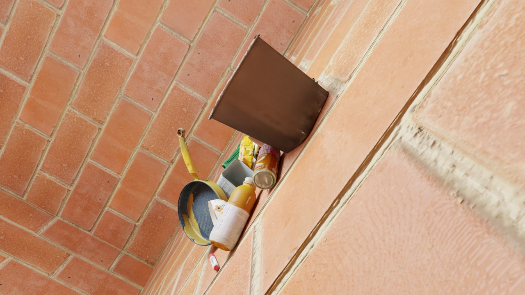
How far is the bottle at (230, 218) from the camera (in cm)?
93.9
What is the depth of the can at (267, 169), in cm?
93.5
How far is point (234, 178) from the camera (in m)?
1.109
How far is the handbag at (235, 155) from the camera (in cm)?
135.4
